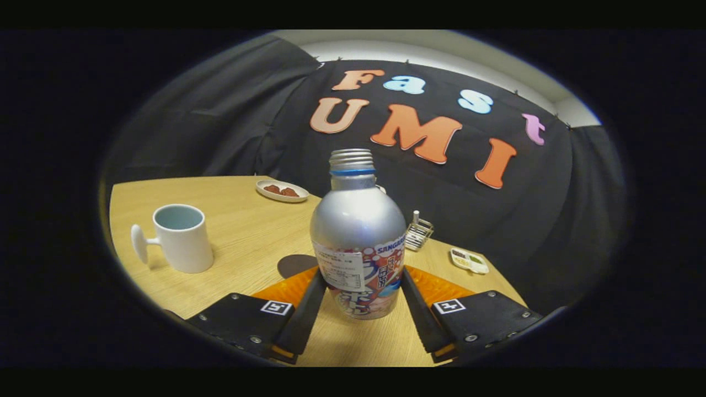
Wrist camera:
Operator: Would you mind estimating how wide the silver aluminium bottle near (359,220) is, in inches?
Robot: 2.4 in or so.
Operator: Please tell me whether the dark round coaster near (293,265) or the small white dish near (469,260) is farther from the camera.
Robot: The small white dish is the farther one.
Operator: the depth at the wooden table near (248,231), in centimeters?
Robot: Close to 32.7 cm.
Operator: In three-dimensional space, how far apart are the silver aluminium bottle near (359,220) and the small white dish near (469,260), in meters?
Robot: Looks like 0.653 m.
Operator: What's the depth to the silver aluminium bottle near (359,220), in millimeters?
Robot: Roughly 101 mm from the viewpoint.
